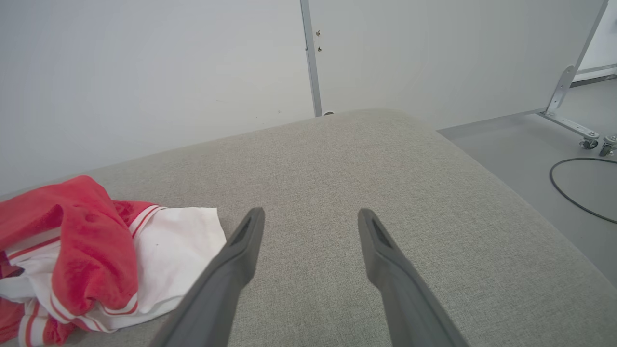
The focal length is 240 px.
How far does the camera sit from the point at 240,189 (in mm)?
330

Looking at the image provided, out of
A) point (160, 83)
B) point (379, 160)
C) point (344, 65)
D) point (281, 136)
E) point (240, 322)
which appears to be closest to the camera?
point (240, 322)

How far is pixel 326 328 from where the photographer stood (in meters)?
0.19

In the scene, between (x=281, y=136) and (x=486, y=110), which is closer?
(x=281, y=136)

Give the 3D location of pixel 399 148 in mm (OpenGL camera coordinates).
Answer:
(145, 38, -374)

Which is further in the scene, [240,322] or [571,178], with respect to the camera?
[571,178]

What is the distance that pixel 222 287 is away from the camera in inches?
2.85

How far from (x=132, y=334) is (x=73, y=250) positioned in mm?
91

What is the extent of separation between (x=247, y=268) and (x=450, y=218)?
249mm

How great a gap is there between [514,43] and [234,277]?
1088 millimetres

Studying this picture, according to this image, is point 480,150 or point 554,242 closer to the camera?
point 554,242

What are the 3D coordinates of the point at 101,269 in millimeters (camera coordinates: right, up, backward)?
(-157, -74, -176)

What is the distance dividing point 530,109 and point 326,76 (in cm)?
88.1

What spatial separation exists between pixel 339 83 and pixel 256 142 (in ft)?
1.37

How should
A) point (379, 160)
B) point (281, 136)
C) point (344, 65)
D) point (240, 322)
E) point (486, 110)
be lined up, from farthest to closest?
point (486, 110), point (344, 65), point (281, 136), point (379, 160), point (240, 322)

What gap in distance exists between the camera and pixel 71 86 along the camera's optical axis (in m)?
0.53

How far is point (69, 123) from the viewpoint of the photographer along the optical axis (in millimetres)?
574

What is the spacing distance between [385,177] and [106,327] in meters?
0.33

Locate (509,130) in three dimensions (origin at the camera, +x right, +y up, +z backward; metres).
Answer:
(0.878, 0.183, -1.014)

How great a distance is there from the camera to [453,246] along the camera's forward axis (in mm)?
233

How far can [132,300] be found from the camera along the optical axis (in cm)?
18.9

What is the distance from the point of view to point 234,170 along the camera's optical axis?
367 mm

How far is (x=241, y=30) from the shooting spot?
0.55 metres
